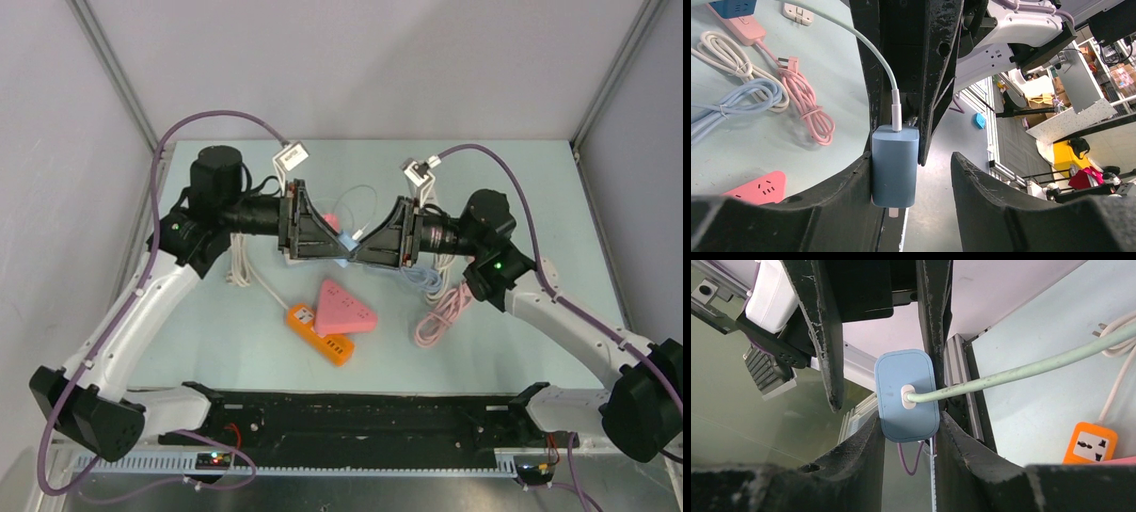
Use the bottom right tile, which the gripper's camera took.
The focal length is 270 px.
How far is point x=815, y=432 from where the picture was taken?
65.2 inches
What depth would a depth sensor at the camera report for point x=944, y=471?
3.7 inches
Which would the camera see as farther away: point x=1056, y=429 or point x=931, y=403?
point x=1056, y=429
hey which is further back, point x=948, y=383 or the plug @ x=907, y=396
point x=948, y=383
